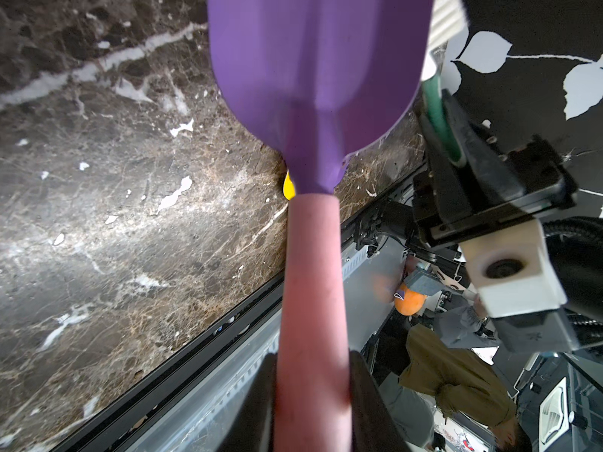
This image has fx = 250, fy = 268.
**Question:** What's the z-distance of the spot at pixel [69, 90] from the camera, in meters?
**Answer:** approximately 0.130 meters

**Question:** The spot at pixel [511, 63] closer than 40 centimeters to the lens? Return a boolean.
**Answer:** false

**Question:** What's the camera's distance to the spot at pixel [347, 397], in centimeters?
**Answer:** approximately 7.2 centimeters

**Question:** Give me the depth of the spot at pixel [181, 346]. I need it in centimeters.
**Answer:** approximately 24.3 centimeters

